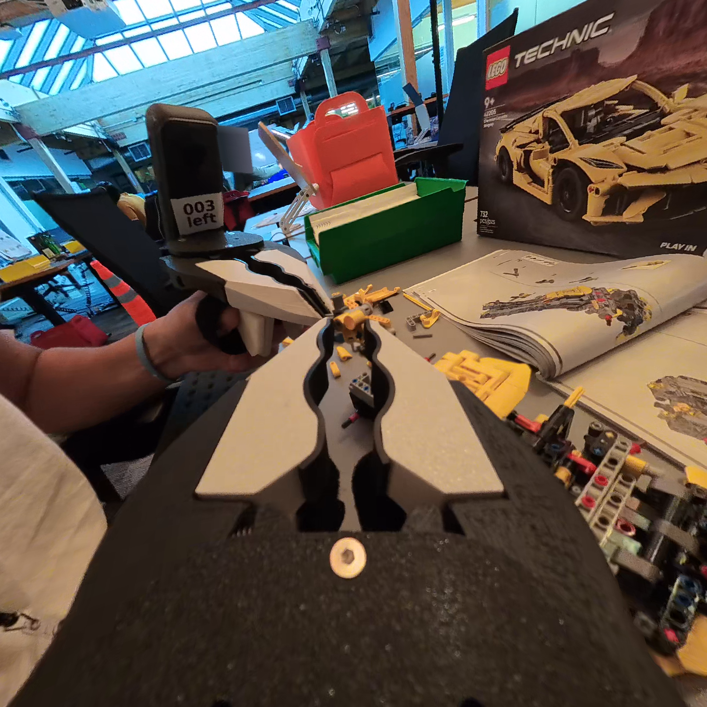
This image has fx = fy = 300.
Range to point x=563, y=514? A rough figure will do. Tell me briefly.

6 cm.

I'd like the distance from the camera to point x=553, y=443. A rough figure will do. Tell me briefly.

About 18 cm.

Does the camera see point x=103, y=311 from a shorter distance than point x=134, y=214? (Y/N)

N

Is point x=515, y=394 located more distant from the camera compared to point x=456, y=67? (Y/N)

N

